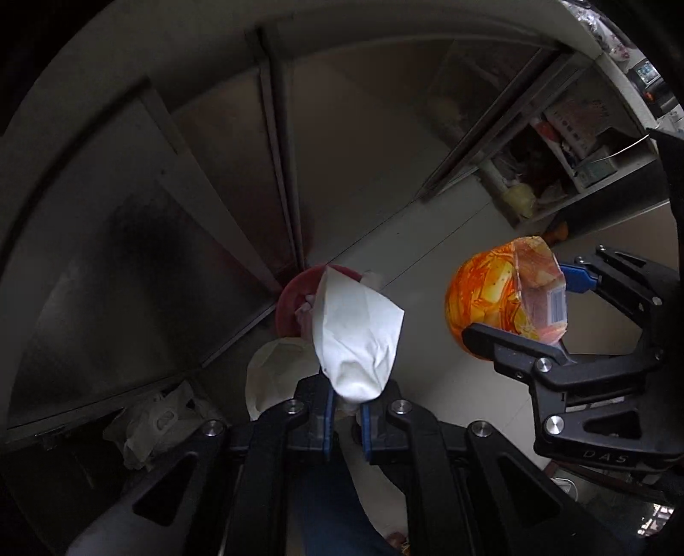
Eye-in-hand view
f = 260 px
the point at [290, 312] range from camera (centimetres) = 56.6
more remote of the point at [422, 376] and the point at [378, 422] = point at [422, 376]
viewer distance to the point at [360, 152] (centimetres) = 23.2
